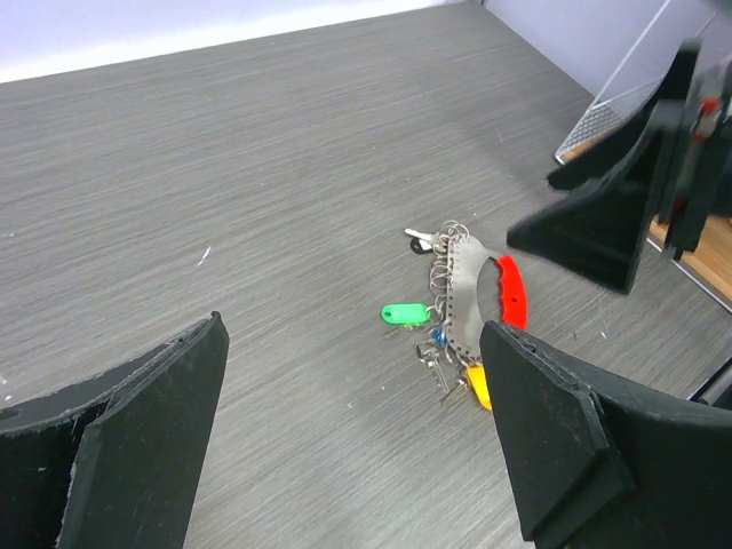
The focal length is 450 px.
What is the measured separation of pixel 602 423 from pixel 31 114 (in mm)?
629

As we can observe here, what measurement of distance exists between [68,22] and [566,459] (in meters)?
0.678

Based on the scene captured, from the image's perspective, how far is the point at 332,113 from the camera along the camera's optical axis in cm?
58.9

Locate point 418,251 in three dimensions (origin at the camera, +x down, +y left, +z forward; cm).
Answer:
(-2.8, -5.5, 48.9)

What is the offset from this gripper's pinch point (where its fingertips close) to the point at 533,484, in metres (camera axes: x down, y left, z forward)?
(0.032, -0.043, -0.042)

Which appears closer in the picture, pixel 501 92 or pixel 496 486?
pixel 496 486

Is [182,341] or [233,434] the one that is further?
[233,434]

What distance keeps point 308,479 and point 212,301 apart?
180mm

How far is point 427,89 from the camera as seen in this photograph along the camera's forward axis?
2.154 feet

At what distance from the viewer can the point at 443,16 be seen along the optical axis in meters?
0.787

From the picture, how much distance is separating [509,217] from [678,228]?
302 mm

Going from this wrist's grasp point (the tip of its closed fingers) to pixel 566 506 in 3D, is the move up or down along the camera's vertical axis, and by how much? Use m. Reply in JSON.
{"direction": "down", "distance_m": 0.029}

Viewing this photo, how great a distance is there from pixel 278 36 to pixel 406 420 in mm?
582

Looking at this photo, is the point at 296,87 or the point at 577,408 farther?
the point at 296,87

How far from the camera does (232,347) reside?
1.294ft

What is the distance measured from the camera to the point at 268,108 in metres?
0.573

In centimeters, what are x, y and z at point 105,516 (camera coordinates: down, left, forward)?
(4.1, 4.5, 7.6)

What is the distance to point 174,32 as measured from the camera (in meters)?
0.602

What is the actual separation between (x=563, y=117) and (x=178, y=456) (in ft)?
2.397

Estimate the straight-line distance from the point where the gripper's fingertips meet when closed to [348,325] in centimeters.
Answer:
27.9

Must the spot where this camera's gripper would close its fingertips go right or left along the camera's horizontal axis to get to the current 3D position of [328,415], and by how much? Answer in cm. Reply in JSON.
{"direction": "left", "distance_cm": 2.9}

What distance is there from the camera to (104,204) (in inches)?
17.77

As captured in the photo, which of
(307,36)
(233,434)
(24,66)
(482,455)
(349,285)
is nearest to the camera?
(233,434)

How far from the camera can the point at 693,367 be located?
471 millimetres

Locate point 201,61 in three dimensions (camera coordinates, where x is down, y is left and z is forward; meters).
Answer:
(-0.292, 0.224, 0.602)

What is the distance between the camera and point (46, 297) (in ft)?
1.275

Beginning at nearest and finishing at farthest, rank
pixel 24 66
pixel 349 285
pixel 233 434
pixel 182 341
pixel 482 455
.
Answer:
pixel 182 341, pixel 233 434, pixel 482 455, pixel 349 285, pixel 24 66
